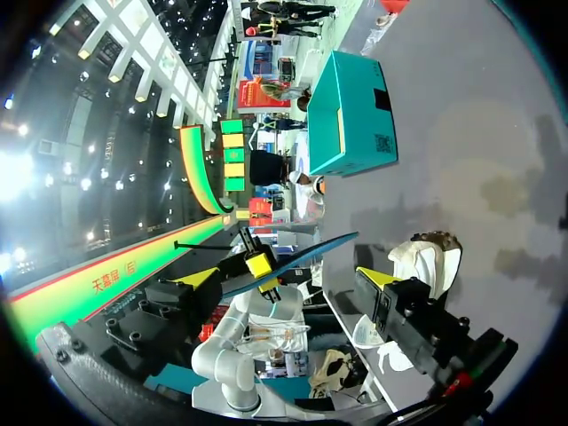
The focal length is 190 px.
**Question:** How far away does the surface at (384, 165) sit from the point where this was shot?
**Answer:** 43.2 cm

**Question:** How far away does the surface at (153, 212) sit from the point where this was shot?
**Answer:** 562.3 cm

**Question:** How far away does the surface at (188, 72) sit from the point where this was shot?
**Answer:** 572.3 cm

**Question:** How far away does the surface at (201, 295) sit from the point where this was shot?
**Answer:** 8.3 cm

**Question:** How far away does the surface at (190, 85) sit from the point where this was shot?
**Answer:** 613.7 cm

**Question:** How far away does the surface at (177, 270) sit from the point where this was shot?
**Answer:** 638.9 cm

